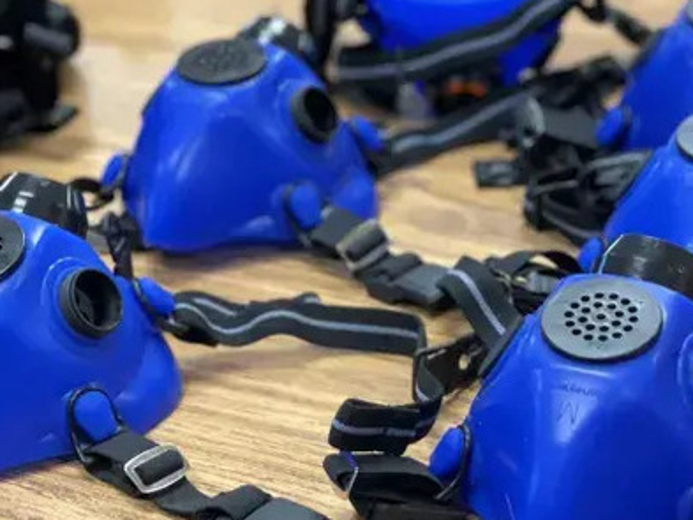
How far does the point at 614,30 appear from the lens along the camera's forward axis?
4.23 feet

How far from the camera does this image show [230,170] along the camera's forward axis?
1.02m

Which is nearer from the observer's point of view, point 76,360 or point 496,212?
point 76,360

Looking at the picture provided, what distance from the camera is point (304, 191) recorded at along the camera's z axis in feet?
3.37

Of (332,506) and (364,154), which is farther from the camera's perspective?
(364,154)

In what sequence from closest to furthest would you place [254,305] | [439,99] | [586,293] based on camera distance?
[586,293] < [254,305] < [439,99]

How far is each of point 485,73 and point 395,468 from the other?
47 cm

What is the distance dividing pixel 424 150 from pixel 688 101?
0.20m

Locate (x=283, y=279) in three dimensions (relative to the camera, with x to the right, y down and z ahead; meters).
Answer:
(-0.04, 0.01, 1.02)

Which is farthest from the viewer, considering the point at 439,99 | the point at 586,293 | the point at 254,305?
the point at 439,99

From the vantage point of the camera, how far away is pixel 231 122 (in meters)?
1.01

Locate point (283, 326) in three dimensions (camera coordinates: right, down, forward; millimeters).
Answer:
(-38, 40, 955)

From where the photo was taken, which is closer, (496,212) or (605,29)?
(496,212)

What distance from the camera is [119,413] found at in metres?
0.87

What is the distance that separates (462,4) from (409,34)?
50mm

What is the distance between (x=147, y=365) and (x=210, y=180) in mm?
164

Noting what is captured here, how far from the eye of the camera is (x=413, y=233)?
3.48ft

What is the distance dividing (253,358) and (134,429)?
10cm

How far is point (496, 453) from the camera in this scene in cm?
77

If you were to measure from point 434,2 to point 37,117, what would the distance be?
1.03ft

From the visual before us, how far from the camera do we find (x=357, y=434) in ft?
2.69

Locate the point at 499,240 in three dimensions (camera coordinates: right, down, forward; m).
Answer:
(0.10, -0.01, 1.04)

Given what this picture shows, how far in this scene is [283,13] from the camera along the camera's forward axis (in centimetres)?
135
